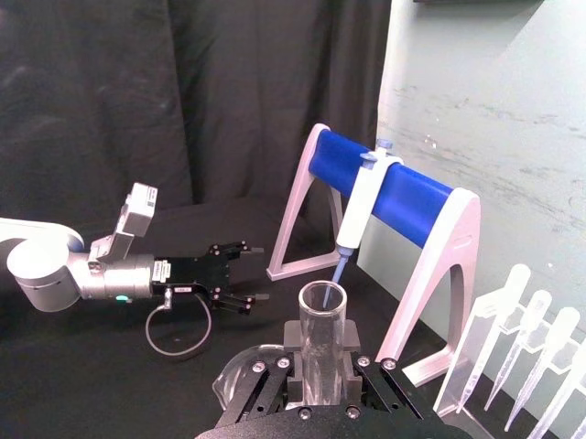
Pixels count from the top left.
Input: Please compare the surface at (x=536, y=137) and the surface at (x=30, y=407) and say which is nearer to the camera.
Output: the surface at (x=30, y=407)
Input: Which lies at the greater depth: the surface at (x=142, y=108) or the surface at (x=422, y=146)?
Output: the surface at (x=422, y=146)
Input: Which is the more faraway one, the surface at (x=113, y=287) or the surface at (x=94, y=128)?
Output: the surface at (x=94, y=128)
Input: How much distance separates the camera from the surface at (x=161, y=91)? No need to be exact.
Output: 74 cm
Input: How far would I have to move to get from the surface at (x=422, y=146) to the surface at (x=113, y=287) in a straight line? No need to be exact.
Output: 73 cm
